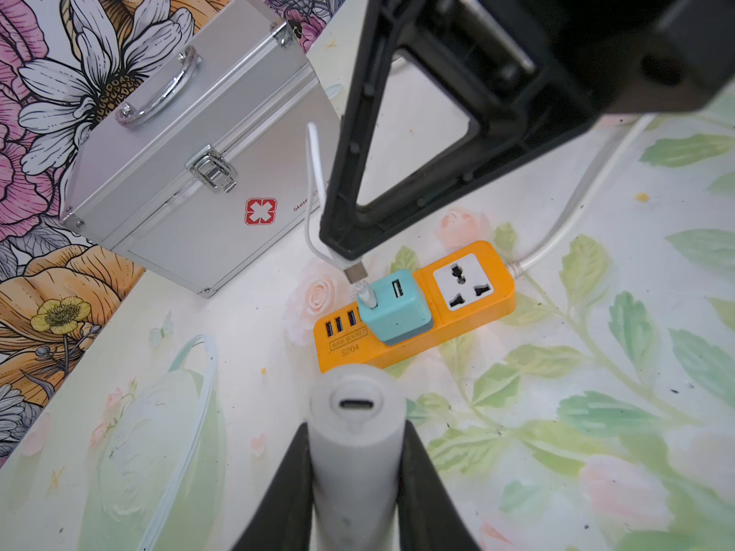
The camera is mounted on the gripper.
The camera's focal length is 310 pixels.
The estimated depth of the orange power strip at (446, 324) from the camera is 228 mm.
The estimated depth of the electric toothbrush at (357, 476) from the camera is 71 mm.
The estimated depth of the silver case at (194, 182) from the camera is 285 mm.
